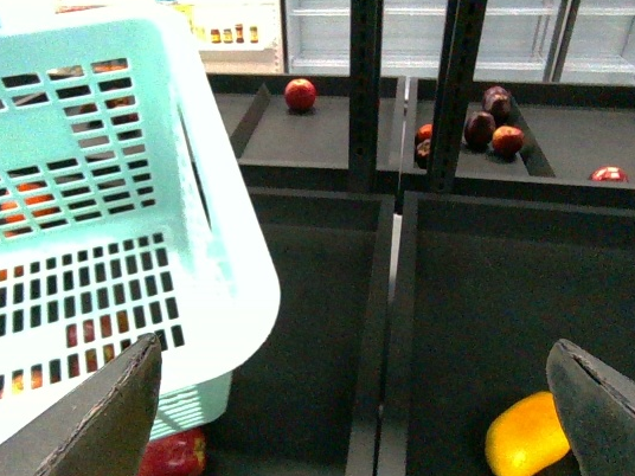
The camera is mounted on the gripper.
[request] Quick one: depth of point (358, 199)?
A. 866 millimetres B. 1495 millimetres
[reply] A
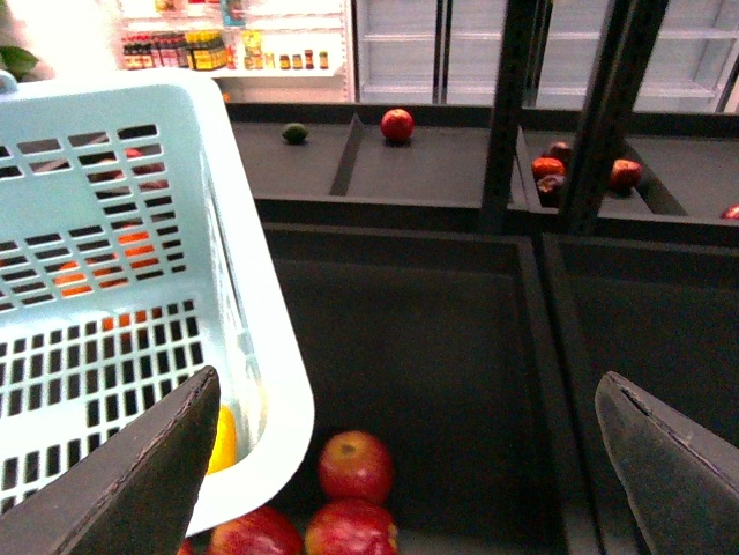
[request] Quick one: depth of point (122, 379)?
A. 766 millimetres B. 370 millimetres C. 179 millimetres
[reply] B
